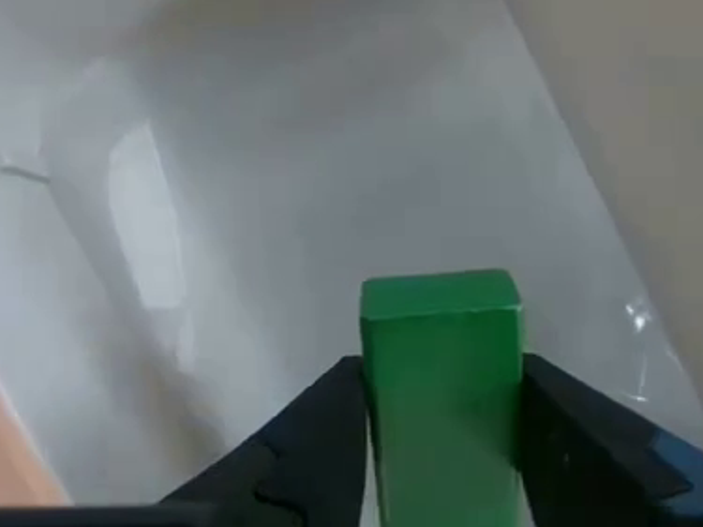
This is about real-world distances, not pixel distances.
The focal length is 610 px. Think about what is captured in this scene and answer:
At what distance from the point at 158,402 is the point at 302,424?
0.090 meters

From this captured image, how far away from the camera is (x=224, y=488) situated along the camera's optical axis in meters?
0.063

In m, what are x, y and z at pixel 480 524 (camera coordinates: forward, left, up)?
(0.102, -0.022, -0.045)

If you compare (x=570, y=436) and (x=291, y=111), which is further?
(x=291, y=111)

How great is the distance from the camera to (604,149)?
0.157 m

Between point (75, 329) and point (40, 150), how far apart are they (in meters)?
0.044

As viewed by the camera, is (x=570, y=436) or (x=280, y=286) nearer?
(x=570, y=436)

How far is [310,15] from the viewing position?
0.157m

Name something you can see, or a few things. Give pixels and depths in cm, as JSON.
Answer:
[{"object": "green block", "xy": [439, 377], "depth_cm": 9.4}]

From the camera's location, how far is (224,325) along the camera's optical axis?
0.514 ft

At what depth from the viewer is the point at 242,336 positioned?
15.7cm

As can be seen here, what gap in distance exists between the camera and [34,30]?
0.153 metres

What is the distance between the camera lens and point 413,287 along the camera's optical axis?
10.1 centimetres

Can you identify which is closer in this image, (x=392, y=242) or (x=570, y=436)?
(x=570, y=436)

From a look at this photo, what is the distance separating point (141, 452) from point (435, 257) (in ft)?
0.294

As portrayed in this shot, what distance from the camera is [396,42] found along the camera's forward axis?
0.520 ft

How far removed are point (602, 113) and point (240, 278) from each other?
102mm

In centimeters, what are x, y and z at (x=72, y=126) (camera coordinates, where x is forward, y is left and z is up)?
(15.4, 6.8, 3.4)
